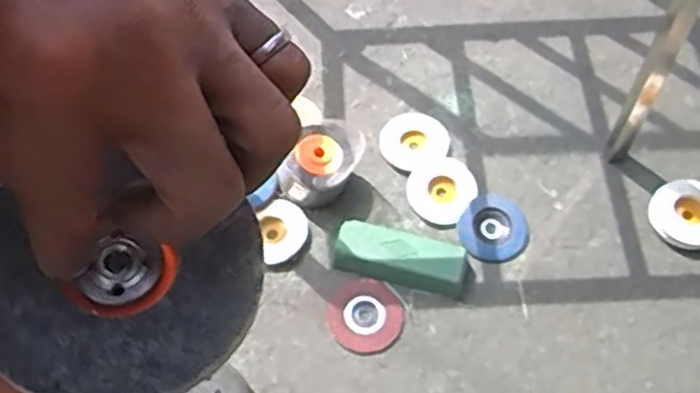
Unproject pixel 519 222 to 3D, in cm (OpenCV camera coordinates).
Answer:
(22.8, 3.6, 97.9)

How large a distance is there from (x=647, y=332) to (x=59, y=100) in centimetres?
86.7

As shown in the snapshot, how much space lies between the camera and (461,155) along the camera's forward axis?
1.042 metres

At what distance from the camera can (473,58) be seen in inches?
44.61

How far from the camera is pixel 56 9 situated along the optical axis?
0.588 feet

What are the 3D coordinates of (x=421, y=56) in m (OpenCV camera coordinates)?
(0.114, -0.222, 1.153)

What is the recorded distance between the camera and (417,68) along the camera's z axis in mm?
1144

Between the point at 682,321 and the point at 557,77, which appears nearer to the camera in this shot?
the point at 682,321

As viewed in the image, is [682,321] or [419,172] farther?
[419,172]

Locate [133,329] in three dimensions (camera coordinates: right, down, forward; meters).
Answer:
(-0.070, 0.043, 0.234)

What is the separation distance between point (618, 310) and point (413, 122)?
387mm

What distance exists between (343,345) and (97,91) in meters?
0.760

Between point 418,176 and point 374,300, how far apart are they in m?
0.195

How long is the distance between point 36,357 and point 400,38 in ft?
3.382

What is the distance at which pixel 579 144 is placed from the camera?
3.428ft

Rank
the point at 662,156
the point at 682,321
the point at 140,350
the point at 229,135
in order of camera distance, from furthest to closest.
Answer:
the point at 662,156, the point at 682,321, the point at 140,350, the point at 229,135

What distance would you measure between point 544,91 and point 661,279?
0.324 metres

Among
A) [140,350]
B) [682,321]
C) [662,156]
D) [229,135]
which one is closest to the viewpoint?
[229,135]

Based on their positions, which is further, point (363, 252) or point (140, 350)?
point (363, 252)

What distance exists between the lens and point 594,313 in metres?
0.915

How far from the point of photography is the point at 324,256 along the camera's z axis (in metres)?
0.980

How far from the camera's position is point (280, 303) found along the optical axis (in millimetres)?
952

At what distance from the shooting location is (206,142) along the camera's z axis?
0.669 feet
